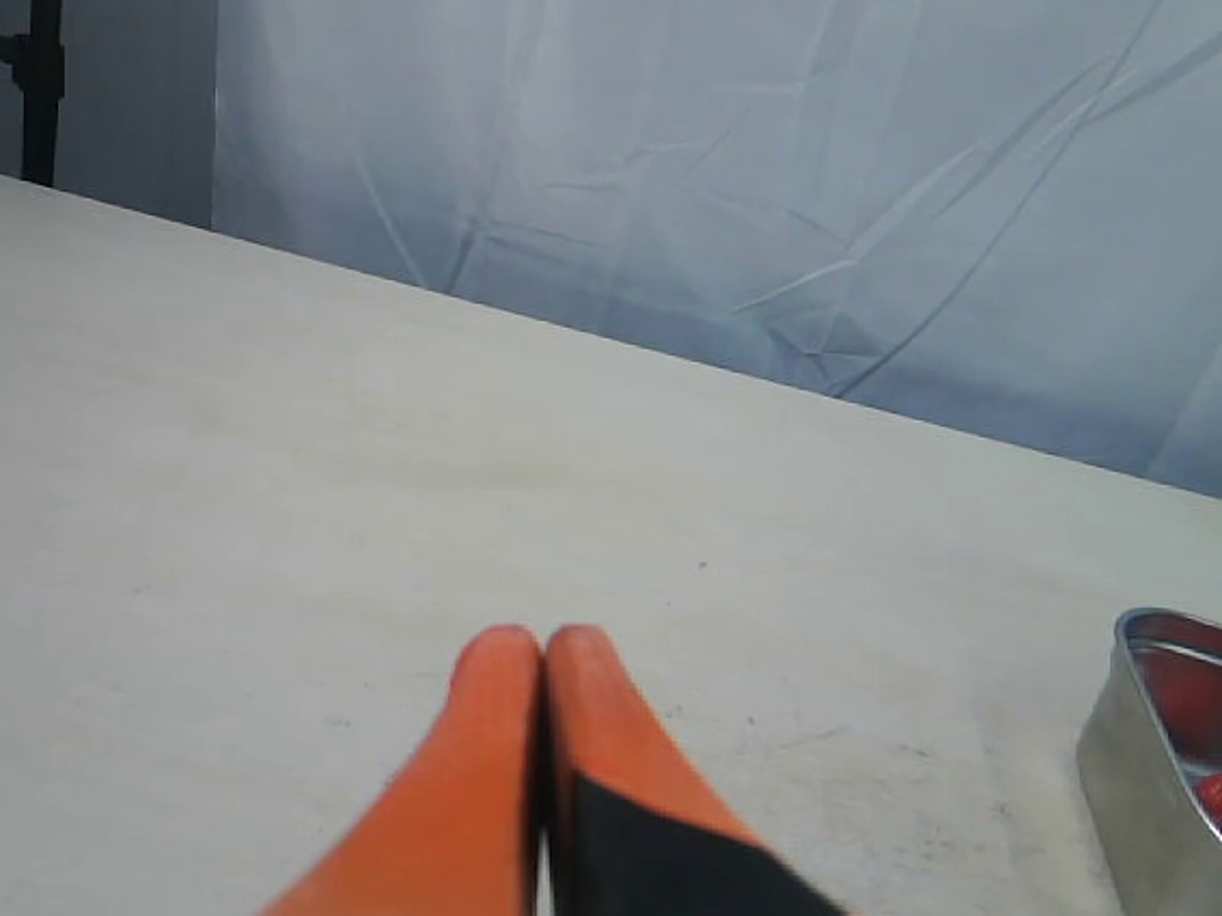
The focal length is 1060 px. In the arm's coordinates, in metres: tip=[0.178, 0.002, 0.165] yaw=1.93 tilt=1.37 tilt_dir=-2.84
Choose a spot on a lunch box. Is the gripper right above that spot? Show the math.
Lunch box: pixel (1147, 822)
Going straight down, the gripper lands: below the image
Error right in the image ≈ 0.247 m
Error up in the image ≈ 0.143 m
Image right, in the arm's axes = (cos(yaw), sin(yaw)) = (cos(1.93), sin(1.93)) = (-0.352, 0.936)
Image up, in the arm's axes = (-sin(yaw), cos(yaw)) = (-0.936, -0.352)
Move = error right × image right + error up × image up = 0.247 × (-0.352, 0.936) + 0.143 × (-0.936, -0.352) = (-0.221, 0.181) m
Goal = tip + move = (0.178, 0.002) + (-0.221, 0.181) = (-0.043, 0.183) m
Distance to move = √((-0.221)² + 0.181²) = 0.286 m
Lined up (within 0.02 m)? 0.286 ≥ 0.02, so no
